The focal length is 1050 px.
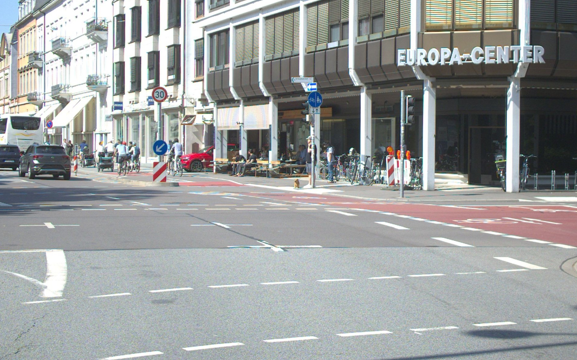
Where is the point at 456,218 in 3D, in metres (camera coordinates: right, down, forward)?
(3.48, 0.80, 21.74)

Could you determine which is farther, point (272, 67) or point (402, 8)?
point (272, 67)

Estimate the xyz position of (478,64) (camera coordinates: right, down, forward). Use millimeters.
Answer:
(6193, -3744, 34085)

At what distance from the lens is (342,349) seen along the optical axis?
27.1 feet

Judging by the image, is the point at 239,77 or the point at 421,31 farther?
the point at 239,77

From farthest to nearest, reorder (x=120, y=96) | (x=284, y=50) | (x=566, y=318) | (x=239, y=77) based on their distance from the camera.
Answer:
(x=120, y=96)
(x=239, y=77)
(x=284, y=50)
(x=566, y=318)

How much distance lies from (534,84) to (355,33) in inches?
331

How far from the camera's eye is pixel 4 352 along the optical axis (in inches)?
319

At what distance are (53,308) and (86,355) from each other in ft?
7.73

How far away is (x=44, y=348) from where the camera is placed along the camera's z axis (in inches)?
327

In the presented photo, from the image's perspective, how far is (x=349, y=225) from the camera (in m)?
19.8

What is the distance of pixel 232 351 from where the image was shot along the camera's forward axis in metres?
7.99

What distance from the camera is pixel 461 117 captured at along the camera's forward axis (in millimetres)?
43383

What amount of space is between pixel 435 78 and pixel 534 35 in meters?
3.55

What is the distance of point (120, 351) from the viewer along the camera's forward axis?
814 centimetres

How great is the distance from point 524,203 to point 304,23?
19055 mm

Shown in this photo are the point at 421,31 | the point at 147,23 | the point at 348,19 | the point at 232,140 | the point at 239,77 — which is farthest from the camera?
the point at 147,23

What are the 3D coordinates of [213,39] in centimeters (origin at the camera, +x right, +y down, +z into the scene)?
(-396, -735, 5499)

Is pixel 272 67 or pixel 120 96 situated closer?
pixel 272 67

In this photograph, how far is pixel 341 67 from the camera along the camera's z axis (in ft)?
134

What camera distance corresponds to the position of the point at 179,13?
6229cm

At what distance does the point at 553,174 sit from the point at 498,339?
30.0m

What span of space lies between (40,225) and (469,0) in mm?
19915
